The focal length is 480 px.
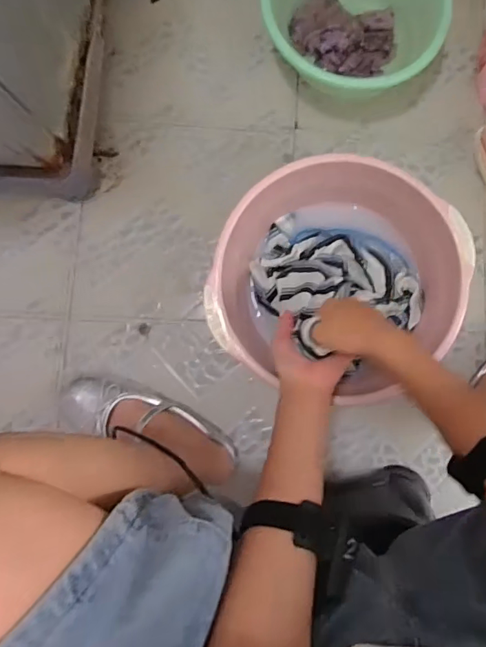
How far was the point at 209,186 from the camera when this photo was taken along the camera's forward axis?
2.399ft

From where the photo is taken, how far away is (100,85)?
701 millimetres

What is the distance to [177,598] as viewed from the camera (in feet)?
1.05

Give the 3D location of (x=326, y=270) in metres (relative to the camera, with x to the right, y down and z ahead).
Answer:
(0.122, -0.079, 0.658)

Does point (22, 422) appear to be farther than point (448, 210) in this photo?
Yes

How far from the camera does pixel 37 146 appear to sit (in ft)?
1.94

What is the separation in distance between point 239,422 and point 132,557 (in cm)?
40.5

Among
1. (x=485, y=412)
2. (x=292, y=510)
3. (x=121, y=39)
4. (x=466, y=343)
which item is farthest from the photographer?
(x=121, y=39)

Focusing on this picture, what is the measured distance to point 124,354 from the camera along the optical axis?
0.73m

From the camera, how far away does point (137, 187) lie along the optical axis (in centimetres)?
73.7

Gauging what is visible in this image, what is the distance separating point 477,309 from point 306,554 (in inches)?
18.60

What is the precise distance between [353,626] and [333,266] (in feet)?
1.40

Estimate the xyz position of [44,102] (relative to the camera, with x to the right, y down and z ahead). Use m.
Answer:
(-0.224, -0.262, 0.586)

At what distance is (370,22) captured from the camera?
0.69 m

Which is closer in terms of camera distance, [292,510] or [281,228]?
[292,510]

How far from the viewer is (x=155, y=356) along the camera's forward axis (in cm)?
72.2

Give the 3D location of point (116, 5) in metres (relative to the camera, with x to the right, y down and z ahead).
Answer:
(-0.190, -0.498, 0.745)

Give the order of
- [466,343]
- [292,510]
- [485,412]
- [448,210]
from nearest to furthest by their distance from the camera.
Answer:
[485,412] → [292,510] → [448,210] → [466,343]

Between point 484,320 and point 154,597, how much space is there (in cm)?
58.8

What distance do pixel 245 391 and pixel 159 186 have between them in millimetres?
334

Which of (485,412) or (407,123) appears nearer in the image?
(485,412)

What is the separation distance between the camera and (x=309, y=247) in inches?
26.63

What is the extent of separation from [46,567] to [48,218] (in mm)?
543
